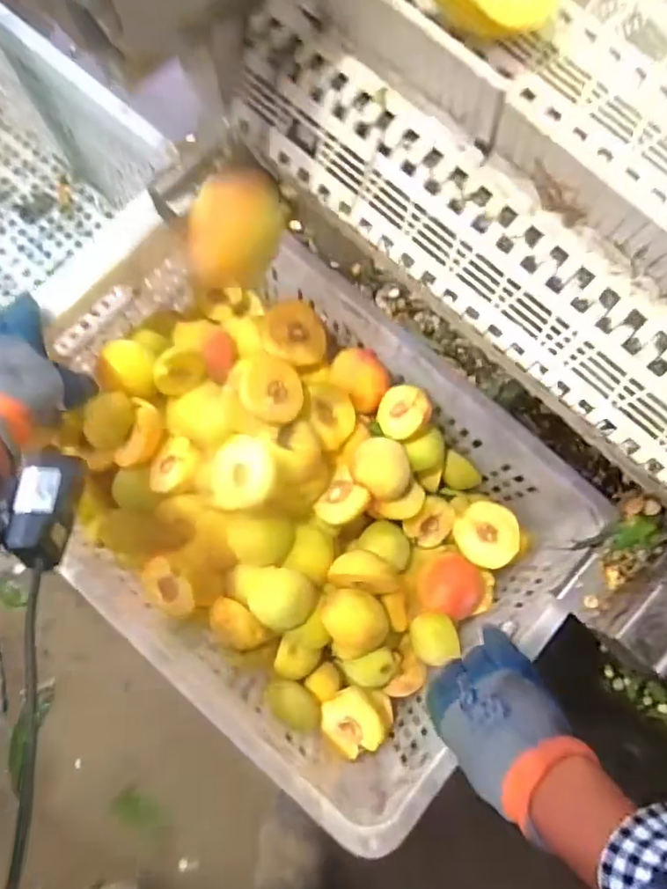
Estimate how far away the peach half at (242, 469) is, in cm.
50.0
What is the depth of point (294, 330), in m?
0.574
